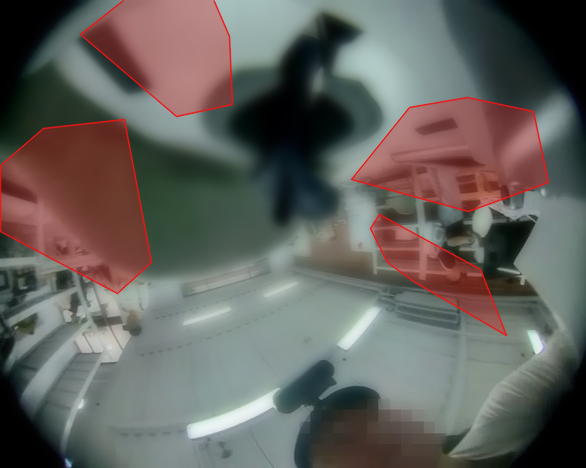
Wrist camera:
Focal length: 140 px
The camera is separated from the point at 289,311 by 3.47 meters.
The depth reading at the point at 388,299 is 2.71 meters.
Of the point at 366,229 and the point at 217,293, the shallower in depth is the point at 366,229.
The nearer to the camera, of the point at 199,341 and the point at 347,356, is the point at 347,356.
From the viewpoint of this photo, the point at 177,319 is 3.11 meters away.
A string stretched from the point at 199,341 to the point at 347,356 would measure 3.09 meters.
